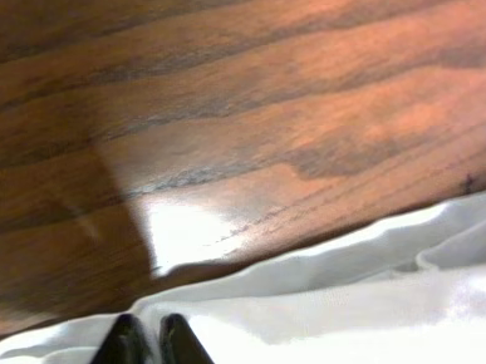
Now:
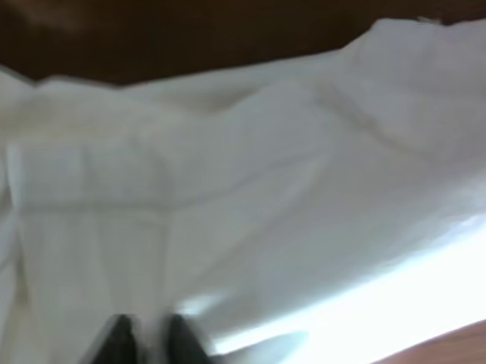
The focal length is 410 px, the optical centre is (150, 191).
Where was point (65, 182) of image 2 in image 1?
out of view
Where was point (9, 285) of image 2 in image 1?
out of view
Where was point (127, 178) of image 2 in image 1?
out of view
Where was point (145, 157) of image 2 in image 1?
out of view
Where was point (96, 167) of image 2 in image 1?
out of view
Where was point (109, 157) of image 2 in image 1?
out of view
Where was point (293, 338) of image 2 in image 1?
out of view
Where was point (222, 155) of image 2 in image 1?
out of view
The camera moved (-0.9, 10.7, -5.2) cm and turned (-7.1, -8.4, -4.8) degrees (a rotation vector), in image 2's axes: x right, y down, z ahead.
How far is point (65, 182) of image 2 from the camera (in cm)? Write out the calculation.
In image 1: out of view, so can't triangulate
Depth by eye ≈ 18.1 cm
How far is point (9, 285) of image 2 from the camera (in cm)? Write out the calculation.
In image 1: out of view, so can't triangulate
Depth by eye ≈ 19.3 cm
